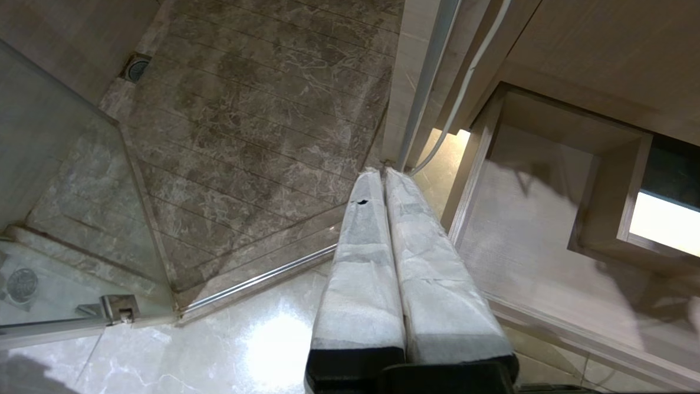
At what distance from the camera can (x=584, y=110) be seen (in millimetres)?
676

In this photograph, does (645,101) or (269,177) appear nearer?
(645,101)

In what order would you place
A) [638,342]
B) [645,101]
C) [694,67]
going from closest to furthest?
[694,67]
[645,101]
[638,342]

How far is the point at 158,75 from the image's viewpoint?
107.5 centimetres

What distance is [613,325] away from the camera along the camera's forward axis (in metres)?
0.734

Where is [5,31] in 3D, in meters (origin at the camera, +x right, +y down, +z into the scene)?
(-0.715, -0.343, 0.791)

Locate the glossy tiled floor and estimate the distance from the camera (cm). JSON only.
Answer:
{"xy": [207, 361], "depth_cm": 91.3}

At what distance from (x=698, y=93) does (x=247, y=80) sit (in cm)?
96.3

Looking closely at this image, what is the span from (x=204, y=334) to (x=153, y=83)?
701 millimetres

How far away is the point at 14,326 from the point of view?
49.6cm

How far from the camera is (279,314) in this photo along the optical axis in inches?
37.21

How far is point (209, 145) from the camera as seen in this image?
1.023 metres

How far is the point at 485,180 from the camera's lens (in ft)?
2.581

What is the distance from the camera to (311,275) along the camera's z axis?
97.0 centimetres

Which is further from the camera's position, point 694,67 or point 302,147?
point 302,147

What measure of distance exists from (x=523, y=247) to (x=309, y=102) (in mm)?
662

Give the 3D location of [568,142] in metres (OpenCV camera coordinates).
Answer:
(0.448, -0.112, 0.782)

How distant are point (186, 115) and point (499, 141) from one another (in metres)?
0.810
